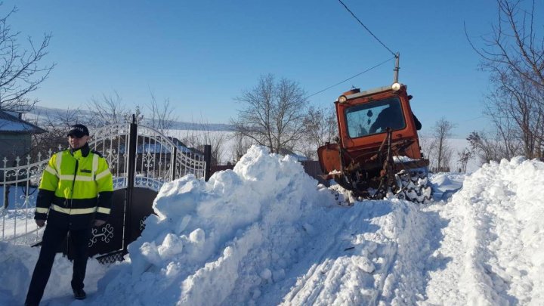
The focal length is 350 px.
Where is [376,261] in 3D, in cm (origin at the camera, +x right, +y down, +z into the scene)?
(117, 121, 391)

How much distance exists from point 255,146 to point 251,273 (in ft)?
7.25

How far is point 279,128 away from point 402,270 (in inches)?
1170

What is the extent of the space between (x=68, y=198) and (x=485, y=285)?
439 centimetres

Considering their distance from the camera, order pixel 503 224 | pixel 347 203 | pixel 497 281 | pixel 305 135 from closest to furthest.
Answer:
pixel 497 281, pixel 503 224, pixel 347 203, pixel 305 135

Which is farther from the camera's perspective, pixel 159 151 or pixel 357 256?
pixel 159 151

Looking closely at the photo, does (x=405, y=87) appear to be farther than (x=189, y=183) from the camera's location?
Yes

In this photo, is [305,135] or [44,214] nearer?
[44,214]

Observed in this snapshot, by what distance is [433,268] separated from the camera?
154 inches

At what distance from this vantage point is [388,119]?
6.84 m

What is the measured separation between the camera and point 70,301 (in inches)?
159

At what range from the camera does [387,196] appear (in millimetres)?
5621

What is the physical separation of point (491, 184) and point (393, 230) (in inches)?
77.5

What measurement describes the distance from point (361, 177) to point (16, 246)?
536cm

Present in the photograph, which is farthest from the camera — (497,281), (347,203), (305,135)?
(305,135)

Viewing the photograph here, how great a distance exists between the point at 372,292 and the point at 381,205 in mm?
1540

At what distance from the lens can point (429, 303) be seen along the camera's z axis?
11.3 ft

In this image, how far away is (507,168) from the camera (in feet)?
17.4

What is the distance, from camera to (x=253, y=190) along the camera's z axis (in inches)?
191

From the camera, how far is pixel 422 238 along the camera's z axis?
441 cm

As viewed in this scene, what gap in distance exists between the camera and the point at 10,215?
7023 mm

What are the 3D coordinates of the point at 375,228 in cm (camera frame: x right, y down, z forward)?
(130, 94, 437)

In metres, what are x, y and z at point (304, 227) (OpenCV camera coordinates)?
(0.45, 1.03, 4.82)
